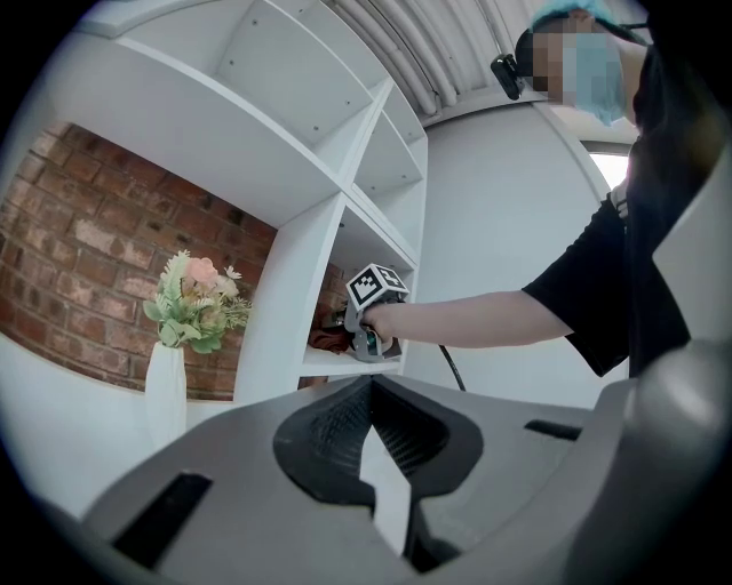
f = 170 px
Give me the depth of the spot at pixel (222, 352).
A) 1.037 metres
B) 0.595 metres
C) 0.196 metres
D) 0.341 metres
D) 0.341 metres
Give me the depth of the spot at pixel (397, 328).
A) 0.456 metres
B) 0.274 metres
B) 0.274 metres
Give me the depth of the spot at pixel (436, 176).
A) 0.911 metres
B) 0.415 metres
A) 0.911 metres
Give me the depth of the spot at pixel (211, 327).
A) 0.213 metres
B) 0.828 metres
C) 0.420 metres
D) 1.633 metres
A) 0.213 metres
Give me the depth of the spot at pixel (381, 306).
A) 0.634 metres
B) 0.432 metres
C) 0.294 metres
C) 0.294 metres
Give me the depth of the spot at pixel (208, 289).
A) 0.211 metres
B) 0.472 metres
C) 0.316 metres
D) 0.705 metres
A) 0.211 metres
